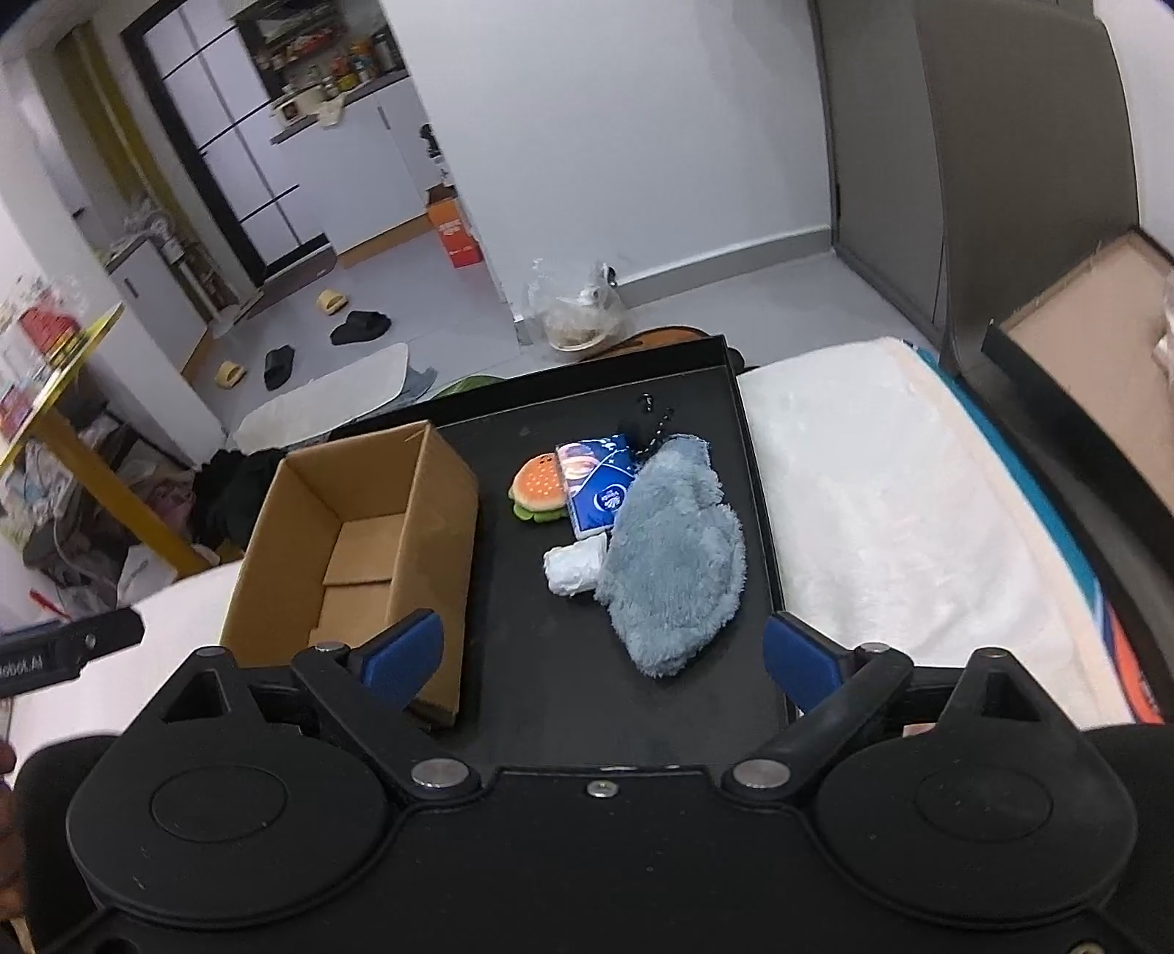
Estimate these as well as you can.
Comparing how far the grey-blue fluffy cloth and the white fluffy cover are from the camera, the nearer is the grey-blue fluffy cloth.
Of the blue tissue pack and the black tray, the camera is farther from the blue tissue pack.
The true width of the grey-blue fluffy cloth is 8.8 cm.
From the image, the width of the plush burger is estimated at 4.5 cm.
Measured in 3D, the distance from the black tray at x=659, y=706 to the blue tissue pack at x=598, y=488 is 15.5 cm.
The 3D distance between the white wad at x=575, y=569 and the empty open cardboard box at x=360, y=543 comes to 22.0 cm.
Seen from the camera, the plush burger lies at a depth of 40.8 cm.
